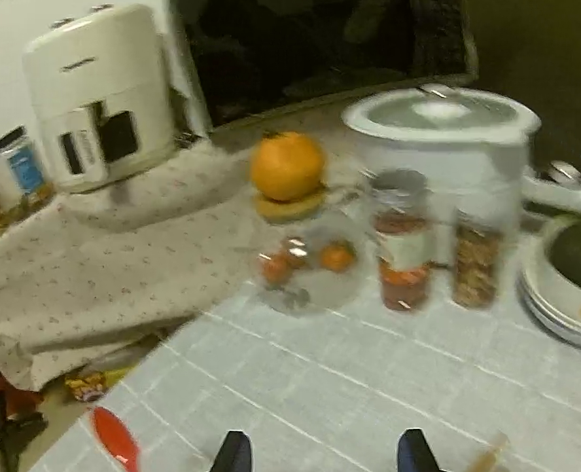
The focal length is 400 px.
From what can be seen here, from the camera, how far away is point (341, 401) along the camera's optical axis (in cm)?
34.5

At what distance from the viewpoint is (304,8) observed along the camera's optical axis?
0.52 m

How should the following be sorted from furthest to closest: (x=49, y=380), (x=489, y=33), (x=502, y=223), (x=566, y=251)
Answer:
(x=489, y=33)
(x=49, y=380)
(x=502, y=223)
(x=566, y=251)

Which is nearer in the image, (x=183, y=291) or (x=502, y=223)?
(x=502, y=223)

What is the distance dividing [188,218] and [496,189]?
0.47 metres

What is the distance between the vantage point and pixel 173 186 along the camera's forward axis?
2.061 ft

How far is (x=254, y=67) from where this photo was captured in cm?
54.5

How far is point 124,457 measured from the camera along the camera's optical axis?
0.653 ft

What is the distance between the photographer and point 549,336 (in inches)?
13.66

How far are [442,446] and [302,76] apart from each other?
1.681ft

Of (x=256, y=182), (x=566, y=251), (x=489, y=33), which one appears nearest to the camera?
(x=566, y=251)

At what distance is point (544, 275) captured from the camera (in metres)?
0.34

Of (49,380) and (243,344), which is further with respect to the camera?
(49,380)

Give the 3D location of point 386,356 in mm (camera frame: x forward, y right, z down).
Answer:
(379, 95, 118)

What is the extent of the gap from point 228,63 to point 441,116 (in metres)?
0.29

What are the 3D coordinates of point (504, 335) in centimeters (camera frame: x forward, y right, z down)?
(36.4, 22.0, 9.4)

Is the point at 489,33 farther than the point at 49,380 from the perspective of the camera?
Yes

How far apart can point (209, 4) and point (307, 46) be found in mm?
154

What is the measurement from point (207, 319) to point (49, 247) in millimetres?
346

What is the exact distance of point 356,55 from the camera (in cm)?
56.8

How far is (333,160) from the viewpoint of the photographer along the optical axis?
2.227 ft

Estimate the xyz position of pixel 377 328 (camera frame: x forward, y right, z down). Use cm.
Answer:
(41.4, 9.2, 9.8)

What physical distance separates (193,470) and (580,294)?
393 millimetres
